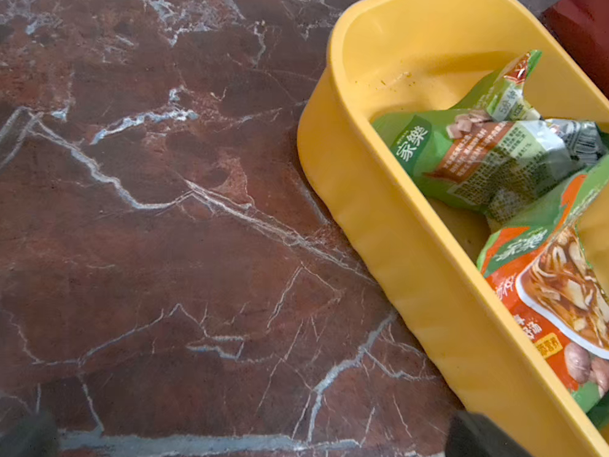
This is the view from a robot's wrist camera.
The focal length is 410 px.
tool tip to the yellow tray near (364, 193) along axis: 9.8 cm
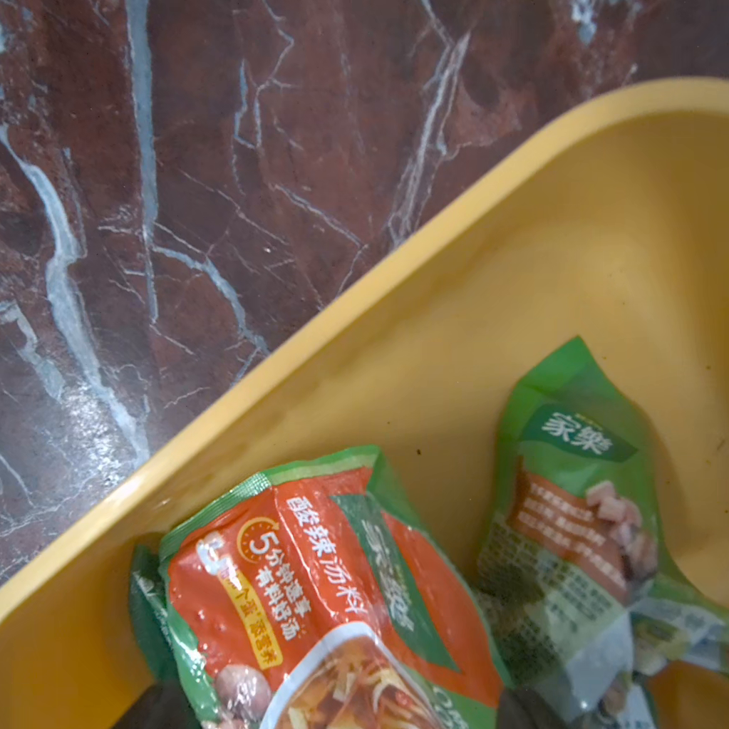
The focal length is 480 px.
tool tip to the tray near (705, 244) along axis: 6.6 cm
